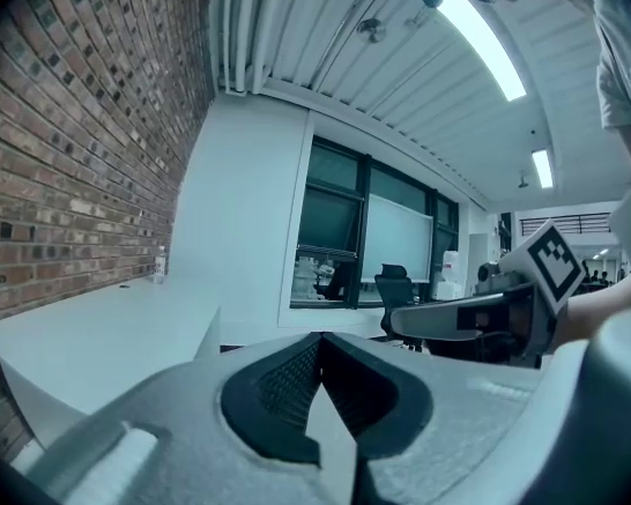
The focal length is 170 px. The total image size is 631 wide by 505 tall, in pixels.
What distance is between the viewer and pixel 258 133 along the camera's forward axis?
153.5 centimetres

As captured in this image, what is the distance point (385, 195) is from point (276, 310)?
7.319 feet

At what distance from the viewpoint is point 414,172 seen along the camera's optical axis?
2535 mm

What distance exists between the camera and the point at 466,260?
2.90 metres

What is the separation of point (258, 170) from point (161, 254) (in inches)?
44.78

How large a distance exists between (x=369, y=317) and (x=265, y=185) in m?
1.89

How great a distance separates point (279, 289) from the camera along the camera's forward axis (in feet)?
5.39

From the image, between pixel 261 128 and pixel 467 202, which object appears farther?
pixel 467 202

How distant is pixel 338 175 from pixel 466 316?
7.964ft

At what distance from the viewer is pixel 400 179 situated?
263.5cm

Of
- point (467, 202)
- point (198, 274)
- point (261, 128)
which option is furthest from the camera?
point (467, 202)

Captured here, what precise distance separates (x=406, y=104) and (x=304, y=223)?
1.93 metres

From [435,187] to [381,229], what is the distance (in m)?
1.65

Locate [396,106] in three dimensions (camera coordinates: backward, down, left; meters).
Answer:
(-1.615, -1.773, -0.980)

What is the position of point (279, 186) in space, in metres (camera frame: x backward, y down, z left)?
(-1.635, -0.647, 0.360)

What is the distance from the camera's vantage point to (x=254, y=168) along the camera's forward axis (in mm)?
1543

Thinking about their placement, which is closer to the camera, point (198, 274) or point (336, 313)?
point (198, 274)

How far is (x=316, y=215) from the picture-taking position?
2125 millimetres

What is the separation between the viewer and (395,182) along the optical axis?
2614 mm

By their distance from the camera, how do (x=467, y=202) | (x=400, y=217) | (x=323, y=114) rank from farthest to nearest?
(x=467, y=202) > (x=400, y=217) > (x=323, y=114)

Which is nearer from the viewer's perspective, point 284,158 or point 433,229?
point 284,158

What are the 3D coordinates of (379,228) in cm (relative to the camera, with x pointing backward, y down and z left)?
(-243.7, -35.4, -93.5)

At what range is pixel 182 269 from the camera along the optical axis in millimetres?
1324
